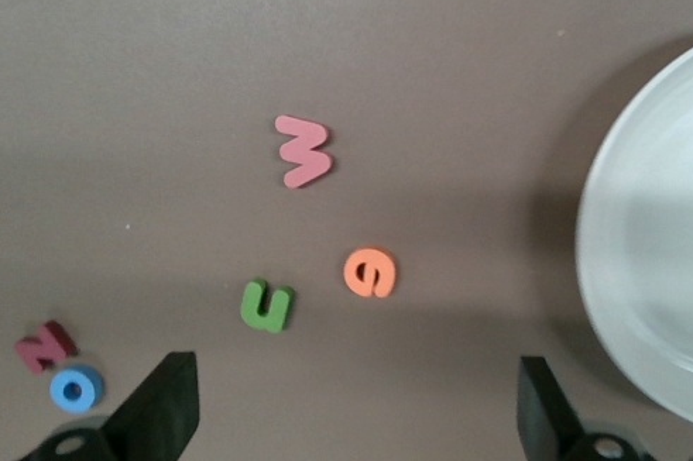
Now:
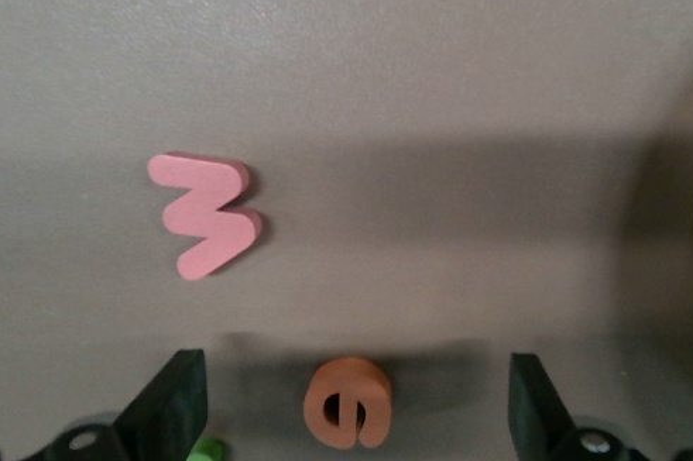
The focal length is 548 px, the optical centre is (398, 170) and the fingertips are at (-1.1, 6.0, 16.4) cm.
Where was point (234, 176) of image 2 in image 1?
[322, 131]
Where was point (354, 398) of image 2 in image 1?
[374, 266]
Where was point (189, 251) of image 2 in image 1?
[291, 171]
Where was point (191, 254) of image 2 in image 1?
[291, 173]
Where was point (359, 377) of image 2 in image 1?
[379, 254]
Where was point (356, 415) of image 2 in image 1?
[374, 276]
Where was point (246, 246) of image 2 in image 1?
[322, 172]
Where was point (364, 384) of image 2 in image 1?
[381, 259]
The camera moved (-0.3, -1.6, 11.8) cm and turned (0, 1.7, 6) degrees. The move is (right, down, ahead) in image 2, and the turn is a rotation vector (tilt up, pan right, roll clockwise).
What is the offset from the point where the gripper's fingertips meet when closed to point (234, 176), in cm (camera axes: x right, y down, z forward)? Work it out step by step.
Match in image 1: (322, 131)
Lens distortion: small
Without the rotation = (322, 131) rotated by (0, -1.7, -6) degrees = (302, 140)
Disparity in x = 302 - 234 = 68 px
Pixels from centre = 302 - 398 = -96 px
Depth = (focal length * move right - pixels from centre * move ahead) / disparity = (548 * (-0.3) - (-96) * 11.8) / 68 = (-164.4 - (-1132.8)) / 68 = 968.4 / 68 = 14.2 cm
Right of the camera = (x - centre x) * depth / focal length = (234 - 398) * 14.2 / 548 = -4.2 cm
Down from the camera = (y - centre y) * depth / focal length = (176 - 170) * 14.2 / 548 = 0.2 cm
From the fingertips = (right, down, depth) - fingertips = (-4.2, 0.2, 14.2) - (-1.1, 6.0, 16.4) = (-3.1, -5.8, -2.2) cm
If I closed now, would that point be between the fingertips? no
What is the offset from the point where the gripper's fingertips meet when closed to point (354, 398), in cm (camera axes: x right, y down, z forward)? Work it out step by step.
Match in image 1: (374, 266)
Lens distortion: small
Without the rotation = (374, 266) rotated by (0, -1.7, -6) degrees = (368, 269)
Disparity in y = 269 - 398 = -129 px
Pixels from centre = 269 - 170 = 99 px
Depth = (focal length * move down - pixels from centre * move ahead) / disparity = (548 * (-1.6) - 99 * 11.8) / (-129) = (-876.8 - 1168.2) / (-129) = -2045 / (-129) = 15.9 cm
Right of the camera = (x - centre x) * depth / focal length = (354 - 398) * 15.9 / 548 = -1.3 cm
Down from the camera = (y - centre y) * depth / focal length = (398 - 170) * 15.9 / 548 = 6.6 cm
From the fingertips = (right, down, depth) - fingertips = (-1.3, 6.6, 15.9) - (-1.1, 6.0, 16.4) = (-0.2, 0.6, -0.5) cm
If I closed now, would that point be between the fingertips? yes
